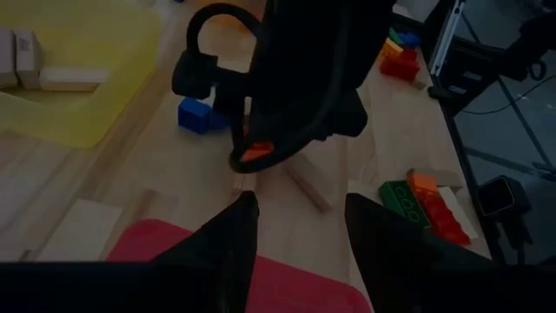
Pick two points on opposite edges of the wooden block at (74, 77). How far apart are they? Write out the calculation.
True size ≈ 2.7 cm
Edge pixels: (74, 90), (75, 67)
Size in pixels = √((75 - 74)² + (90 - 67)²) = 23 px
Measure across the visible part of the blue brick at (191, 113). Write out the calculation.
True size ≈ 3.6 cm
Edge pixels: (178, 108), (208, 121)
Size in pixels = √((208 - 178)² + (121 - 108)²) = 33 px
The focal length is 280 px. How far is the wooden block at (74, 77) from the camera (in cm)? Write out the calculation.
Distance = focal length × true size / size in pixels = 280 × 2.7 / 23 = 32.9 cm
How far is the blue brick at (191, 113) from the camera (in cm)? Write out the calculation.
Distance = focal length × true size / size in pixels = 280 × 3.6 / 33 = 30.5 cm
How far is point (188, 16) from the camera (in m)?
0.47
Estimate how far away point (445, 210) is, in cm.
34.5
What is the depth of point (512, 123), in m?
2.37
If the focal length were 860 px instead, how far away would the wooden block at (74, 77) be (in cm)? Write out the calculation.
Distance = focal length × true size / size in pixels = 860 × 2.7 / 23 = 101.0 cm
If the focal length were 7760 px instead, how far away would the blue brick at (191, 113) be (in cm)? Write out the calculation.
Distance = focal length × true size / size in pixels = 7760 × 3.6 / 33 = 846.5 cm
